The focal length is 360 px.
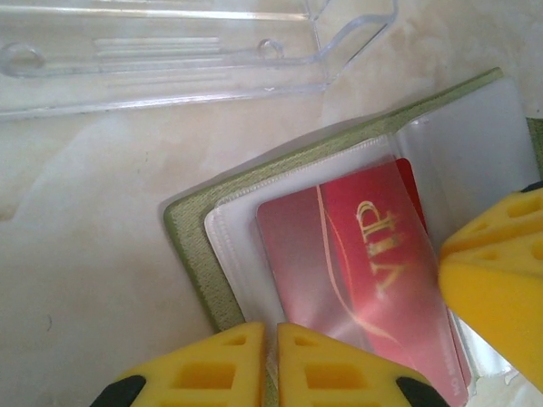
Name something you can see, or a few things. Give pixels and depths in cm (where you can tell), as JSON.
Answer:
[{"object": "red card", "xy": [364, 262], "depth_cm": 10.3}, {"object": "clear plastic tray", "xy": [164, 72]}]

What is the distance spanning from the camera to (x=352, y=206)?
10.3 centimetres

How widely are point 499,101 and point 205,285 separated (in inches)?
5.44

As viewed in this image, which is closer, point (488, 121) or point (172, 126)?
point (172, 126)

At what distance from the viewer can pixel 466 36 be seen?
15.2 centimetres

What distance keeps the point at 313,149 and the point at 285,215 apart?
0.026 m

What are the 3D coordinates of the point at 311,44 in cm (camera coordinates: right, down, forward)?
(1.3, -5.0, 11.3)

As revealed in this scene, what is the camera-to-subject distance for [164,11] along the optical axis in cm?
9.2

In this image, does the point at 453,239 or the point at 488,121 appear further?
the point at 488,121

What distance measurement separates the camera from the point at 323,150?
0.365 feet

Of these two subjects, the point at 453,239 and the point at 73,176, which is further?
the point at 453,239

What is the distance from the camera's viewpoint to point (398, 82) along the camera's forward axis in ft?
0.426

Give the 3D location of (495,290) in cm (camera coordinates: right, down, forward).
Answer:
(5.6, 2.2, 8.9)

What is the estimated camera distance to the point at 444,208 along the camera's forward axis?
0.410ft

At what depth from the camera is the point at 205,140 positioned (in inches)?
3.71

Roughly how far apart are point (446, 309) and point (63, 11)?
13.5 cm

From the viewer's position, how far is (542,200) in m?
0.105

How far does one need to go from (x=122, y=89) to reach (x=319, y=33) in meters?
0.065
